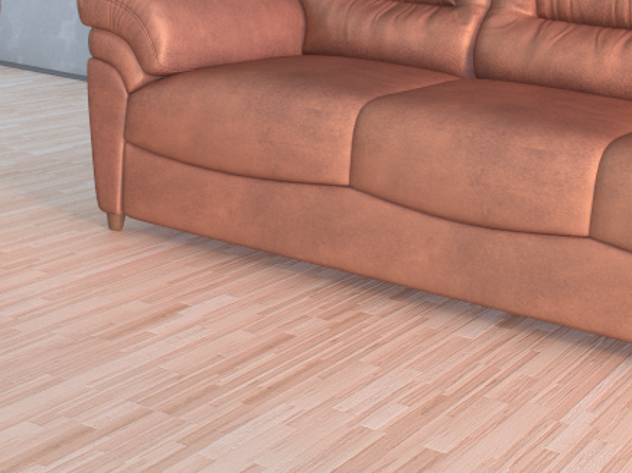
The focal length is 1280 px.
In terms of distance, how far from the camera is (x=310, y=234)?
9.63 ft

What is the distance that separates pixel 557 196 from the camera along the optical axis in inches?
102

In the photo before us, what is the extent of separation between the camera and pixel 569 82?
3.15 m

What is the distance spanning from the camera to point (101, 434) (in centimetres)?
212

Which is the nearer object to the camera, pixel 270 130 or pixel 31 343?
pixel 31 343

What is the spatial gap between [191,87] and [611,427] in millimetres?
1298

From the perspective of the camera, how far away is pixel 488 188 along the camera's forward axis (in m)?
2.66

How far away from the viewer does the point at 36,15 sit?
552 centimetres

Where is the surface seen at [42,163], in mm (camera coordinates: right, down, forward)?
(-838, -224, 3921)

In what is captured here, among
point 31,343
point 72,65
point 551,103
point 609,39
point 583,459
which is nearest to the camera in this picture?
point 583,459

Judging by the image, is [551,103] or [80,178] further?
[80,178]

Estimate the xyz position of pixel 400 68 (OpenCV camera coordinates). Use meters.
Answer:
(0.22, -0.43, 3.28)

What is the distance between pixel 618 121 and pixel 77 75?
3209 mm

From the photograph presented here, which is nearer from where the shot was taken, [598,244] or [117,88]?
[598,244]

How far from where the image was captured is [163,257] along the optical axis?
3.08 m

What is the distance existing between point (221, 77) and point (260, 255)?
456 millimetres

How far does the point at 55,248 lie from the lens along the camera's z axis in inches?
121

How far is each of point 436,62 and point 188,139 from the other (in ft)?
2.39

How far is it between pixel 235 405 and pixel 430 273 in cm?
69

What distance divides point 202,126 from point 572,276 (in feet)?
3.08

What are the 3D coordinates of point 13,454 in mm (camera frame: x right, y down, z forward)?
(-472, 341, 2022)

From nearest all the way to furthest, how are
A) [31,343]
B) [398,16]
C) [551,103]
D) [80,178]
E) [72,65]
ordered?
1. [31,343]
2. [551,103]
3. [398,16]
4. [80,178]
5. [72,65]

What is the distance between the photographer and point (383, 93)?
9.66ft
